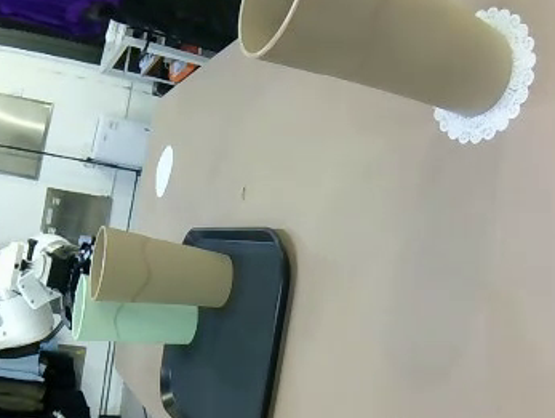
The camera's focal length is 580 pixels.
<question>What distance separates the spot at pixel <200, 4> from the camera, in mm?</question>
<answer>2471 millimetres</answer>
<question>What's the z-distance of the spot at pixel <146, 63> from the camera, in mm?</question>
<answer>3505 millimetres</answer>
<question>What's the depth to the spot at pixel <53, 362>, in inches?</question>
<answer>159.5 inches</answer>
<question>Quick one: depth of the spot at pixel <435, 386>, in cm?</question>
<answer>35.8 centimetres</answer>
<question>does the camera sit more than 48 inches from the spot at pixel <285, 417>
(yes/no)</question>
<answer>No</answer>
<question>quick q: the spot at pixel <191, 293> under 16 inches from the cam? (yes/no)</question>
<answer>No</answer>
